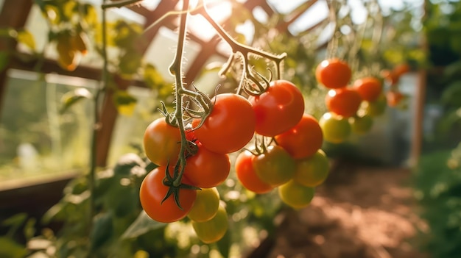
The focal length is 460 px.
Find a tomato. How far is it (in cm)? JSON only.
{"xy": [227, 124], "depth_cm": 38.2}
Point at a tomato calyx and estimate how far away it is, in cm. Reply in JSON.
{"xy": [175, 185], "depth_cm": 38.1}
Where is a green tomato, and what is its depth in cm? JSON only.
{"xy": [212, 226], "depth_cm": 48.4}
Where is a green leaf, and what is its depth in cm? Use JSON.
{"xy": [141, 226], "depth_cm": 55.7}
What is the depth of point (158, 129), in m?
0.397
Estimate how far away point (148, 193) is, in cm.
40.0
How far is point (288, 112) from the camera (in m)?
0.441
